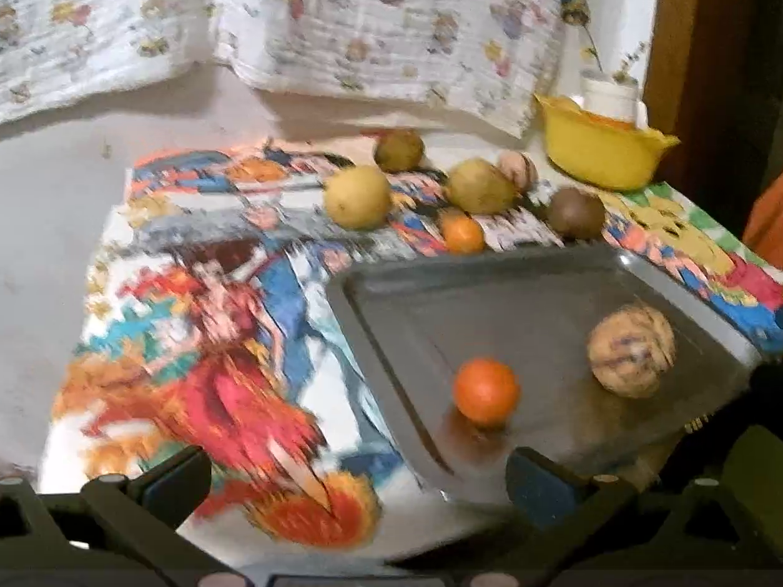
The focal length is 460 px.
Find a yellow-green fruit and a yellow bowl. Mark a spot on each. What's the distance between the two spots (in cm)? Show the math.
Yellow-green fruit: pixel (359, 193), depth ~ 36.4 cm
Yellow bowl: pixel (602, 154), depth ~ 51.8 cm
Difference in the image plane ~ 34.5 cm
Depth difference = 51.8 - 36.4 = 15.4 cm
Total distance = sqrt(difference in the image plane**2 + depth difference**2) = sqrt(34.5**2 + 15.4**2) = 37.8 cm
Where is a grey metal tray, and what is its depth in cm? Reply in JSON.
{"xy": [526, 309], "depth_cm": 31.4}
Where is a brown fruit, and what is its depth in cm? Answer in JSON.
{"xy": [577, 213], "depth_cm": 39.9}
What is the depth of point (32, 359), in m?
0.616
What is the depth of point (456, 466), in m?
0.203
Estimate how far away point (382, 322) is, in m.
0.289
